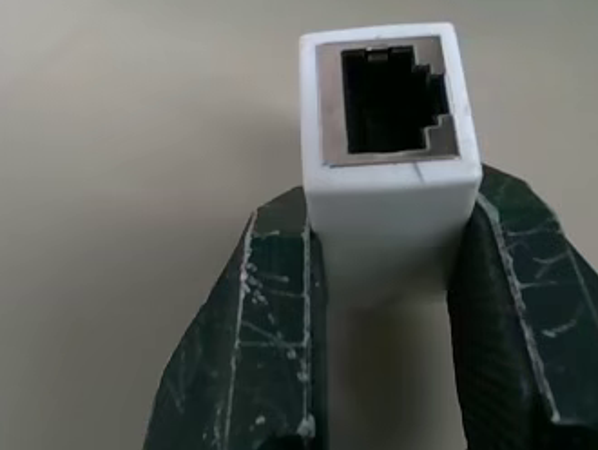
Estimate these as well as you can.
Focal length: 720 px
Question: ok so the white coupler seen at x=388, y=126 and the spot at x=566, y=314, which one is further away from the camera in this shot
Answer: The white coupler seen at x=388, y=126.

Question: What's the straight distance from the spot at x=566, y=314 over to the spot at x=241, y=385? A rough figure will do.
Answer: Roughly 1 inch.

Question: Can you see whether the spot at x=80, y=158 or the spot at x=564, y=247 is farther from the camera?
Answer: The spot at x=80, y=158.

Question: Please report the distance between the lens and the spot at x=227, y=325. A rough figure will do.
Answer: Roughly 3 inches.

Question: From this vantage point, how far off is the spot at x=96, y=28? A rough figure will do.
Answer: Roughly 5 inches.

